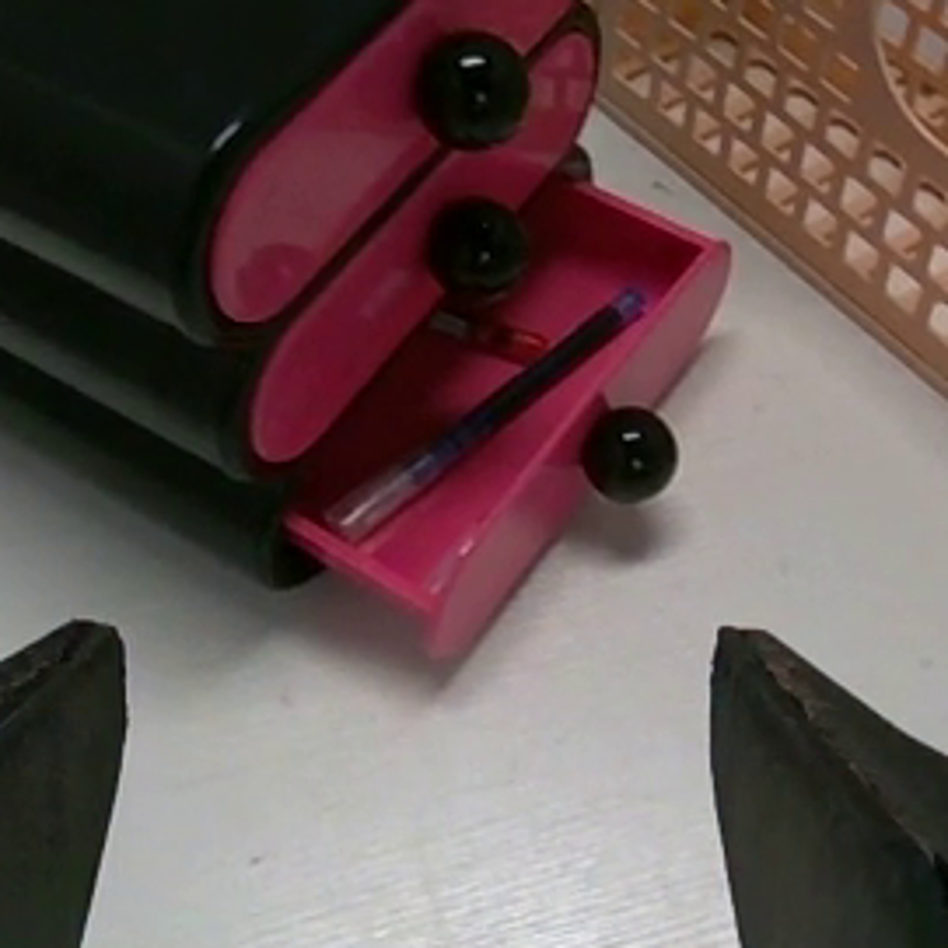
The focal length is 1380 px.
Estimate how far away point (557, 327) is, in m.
0.488
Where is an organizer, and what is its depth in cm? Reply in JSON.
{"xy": [141, 19], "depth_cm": 33.0}
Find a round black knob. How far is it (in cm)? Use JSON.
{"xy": [474, 89], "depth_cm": 34.8}
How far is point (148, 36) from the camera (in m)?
0.326
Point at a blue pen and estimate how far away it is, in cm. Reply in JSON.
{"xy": [397, 487], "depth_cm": 44.4}
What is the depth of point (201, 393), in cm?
35.9
